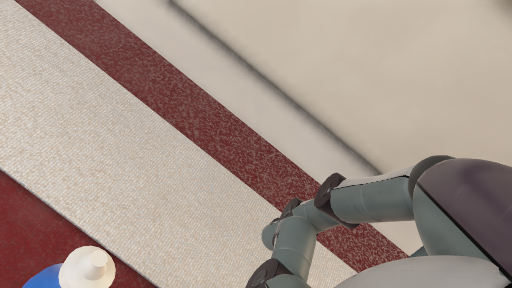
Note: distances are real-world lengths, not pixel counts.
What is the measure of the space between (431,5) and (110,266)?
63.0 cm

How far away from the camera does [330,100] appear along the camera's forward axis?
899 mm

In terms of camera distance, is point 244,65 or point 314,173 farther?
point 244,65

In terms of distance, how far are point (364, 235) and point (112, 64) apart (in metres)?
0.487

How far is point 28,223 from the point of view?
1.666 ft

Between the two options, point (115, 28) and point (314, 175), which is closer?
point (115, 28)

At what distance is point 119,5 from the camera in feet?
2.689

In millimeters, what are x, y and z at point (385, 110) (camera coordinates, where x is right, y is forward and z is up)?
(235, 872, 61)

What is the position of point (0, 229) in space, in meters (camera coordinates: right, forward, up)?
(-0.259, 0.489, -0.087)

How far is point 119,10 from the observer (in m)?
0.812

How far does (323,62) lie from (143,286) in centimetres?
51.0

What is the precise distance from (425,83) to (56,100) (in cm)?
58.2

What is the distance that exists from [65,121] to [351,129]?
525 millimetres

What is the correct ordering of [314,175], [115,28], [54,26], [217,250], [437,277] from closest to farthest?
[437,277] → [217,250] → [54,26] → [115,28] → [314,175]

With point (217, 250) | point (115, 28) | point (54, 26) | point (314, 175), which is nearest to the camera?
point (217, 250)

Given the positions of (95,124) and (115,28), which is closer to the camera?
(95,124)

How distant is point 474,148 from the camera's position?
85.3 cm

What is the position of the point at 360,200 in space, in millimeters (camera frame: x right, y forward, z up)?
(34, 155, -18)

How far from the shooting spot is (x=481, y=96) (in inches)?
31.44

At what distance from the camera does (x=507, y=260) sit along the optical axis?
0.079m

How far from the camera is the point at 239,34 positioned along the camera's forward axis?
0.890 meters

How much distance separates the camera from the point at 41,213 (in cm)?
52.2

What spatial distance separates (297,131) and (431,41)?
10.83 inches
